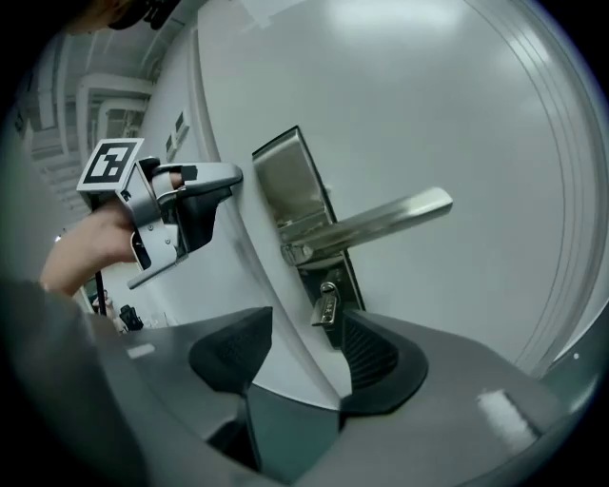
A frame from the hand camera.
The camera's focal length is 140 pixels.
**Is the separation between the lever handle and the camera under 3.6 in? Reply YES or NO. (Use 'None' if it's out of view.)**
NO

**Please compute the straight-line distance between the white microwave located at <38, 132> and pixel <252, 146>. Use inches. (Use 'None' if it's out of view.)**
None

